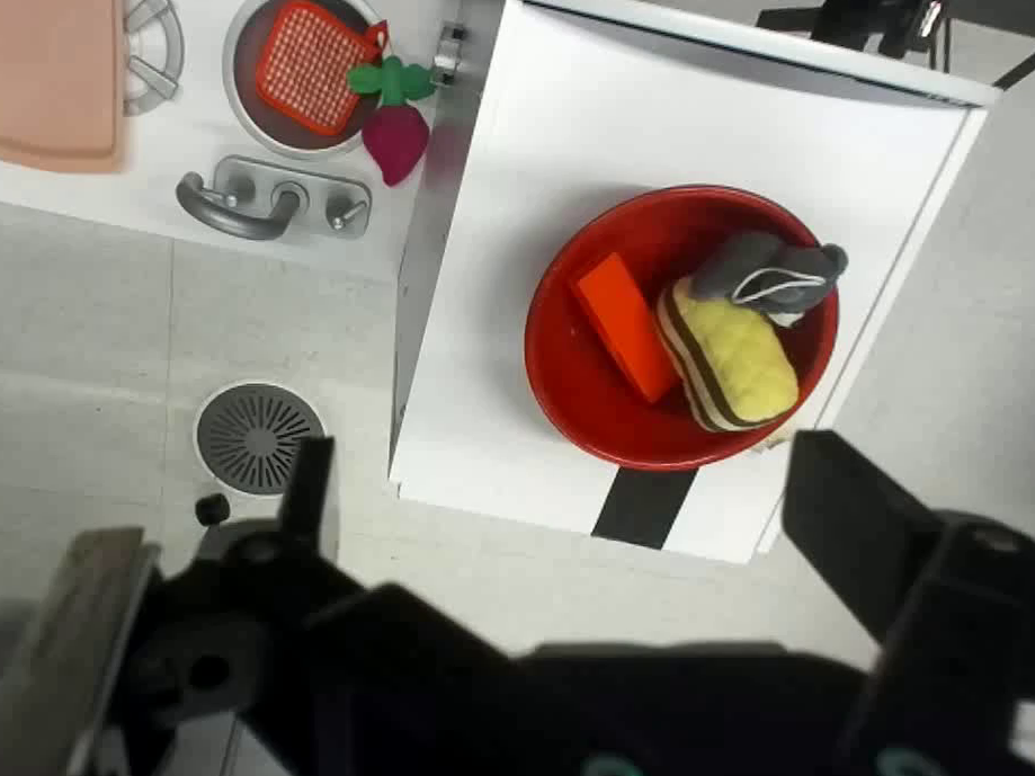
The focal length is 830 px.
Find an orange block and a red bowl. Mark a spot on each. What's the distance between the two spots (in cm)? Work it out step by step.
Orange block: at (610, 297), depth ≈ 45.5 cm
Red bowl: at (666, 228), depth ≈ 43.6 cm
Difference in the image plane ≈ 4.3 cm
Depth difference = 45.5 - 43.6 = 1.9 cm
Total distance = sqrt(difference in the image plane^2 + depth difference^2) = sqrt(4.3^2 + 1.9^2) = 4.7 cm
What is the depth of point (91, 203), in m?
0.837
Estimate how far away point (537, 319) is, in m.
0.427
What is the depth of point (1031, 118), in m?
1.279
